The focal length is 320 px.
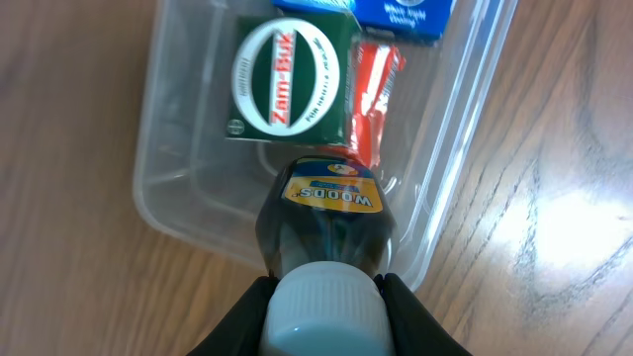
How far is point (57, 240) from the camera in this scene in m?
0.291

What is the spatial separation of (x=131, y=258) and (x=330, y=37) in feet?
0.824

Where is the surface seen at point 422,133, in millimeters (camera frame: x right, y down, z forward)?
(68, -30, 212)

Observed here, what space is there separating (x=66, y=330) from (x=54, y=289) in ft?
0.136

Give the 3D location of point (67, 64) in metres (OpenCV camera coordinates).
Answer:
(-0.211, -0.096, 0.266)

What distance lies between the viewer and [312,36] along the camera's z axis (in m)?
0.150

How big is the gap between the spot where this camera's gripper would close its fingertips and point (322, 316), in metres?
0.029

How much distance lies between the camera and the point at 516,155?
0.202 metres

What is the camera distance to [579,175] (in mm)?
196

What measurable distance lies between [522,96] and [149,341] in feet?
1.149

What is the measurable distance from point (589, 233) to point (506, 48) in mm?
126

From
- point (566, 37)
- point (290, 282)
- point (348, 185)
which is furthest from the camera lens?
point (566, 37)

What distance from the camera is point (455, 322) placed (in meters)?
0.223

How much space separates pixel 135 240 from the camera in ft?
0.896

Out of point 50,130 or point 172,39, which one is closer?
point 172,39

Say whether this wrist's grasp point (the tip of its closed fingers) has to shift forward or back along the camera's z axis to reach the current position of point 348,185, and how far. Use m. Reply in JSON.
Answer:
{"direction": "forward", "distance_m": 0.031}

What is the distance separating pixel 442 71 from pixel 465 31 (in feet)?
0.090

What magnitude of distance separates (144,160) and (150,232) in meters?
0.061

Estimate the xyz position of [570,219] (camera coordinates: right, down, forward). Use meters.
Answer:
(0.158, 0.025, 0.200)

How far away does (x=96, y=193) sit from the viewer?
276 millimetres

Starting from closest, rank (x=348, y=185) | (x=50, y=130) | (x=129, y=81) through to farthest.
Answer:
(x=348, y=185) → (x=129, y=81) → (x=50, y=130)

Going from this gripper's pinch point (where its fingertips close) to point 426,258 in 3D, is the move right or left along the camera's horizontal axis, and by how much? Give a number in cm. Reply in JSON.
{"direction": "right", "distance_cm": 7.5}

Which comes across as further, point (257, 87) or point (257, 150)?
point (257, 150)

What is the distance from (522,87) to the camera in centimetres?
19.7

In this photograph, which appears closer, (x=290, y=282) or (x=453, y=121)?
(x=290, y=282)

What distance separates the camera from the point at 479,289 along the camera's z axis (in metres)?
0.217

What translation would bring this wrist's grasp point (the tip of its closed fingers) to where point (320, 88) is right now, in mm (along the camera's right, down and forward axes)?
(2, -76, 56)
